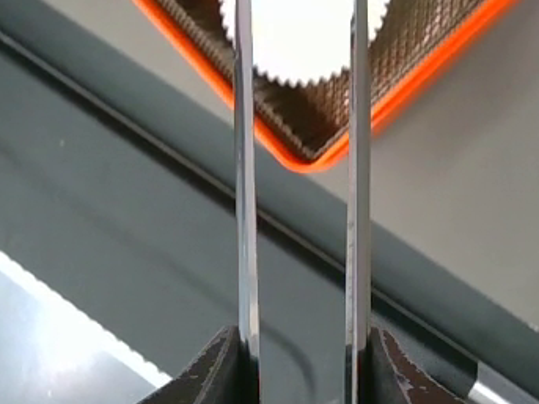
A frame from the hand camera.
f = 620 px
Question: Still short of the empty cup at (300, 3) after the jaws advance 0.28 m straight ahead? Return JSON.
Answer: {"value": false}

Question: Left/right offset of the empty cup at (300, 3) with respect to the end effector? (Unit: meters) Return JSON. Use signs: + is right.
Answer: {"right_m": -0.005}

